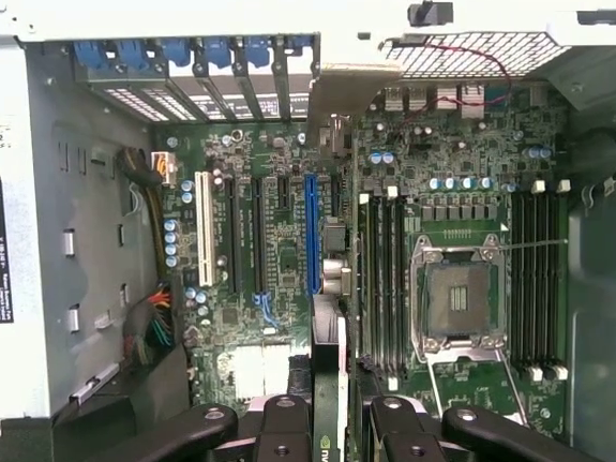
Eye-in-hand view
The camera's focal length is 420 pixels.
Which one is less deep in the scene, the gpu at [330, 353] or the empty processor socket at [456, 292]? That's the gpu.
